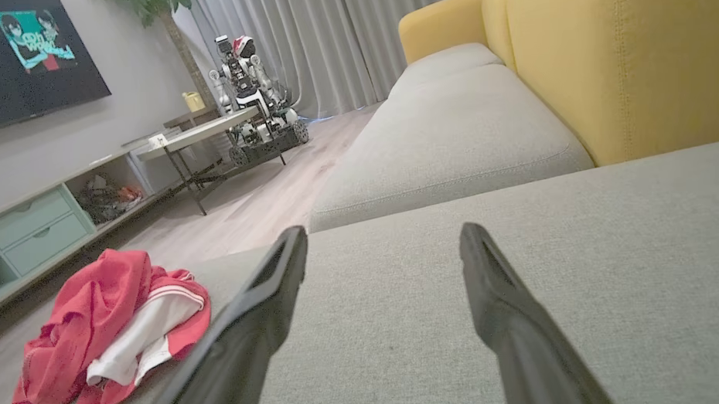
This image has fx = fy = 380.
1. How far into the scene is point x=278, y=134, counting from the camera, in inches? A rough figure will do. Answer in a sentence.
From where the picture was taken, point x=278, y=134 is about 118in away.
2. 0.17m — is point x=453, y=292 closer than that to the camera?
no
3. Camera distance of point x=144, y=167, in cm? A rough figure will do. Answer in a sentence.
In this image, the depth of point x=144, y=167 is roughly 251cm.
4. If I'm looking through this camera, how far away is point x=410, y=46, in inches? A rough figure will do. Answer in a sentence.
The range from the camera to point x=410, y=46 is 101in.
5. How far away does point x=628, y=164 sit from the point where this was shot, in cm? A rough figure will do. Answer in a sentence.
Looking through the camera, point x=628, y=164 is about 44cm away.
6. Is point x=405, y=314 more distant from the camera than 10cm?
yes
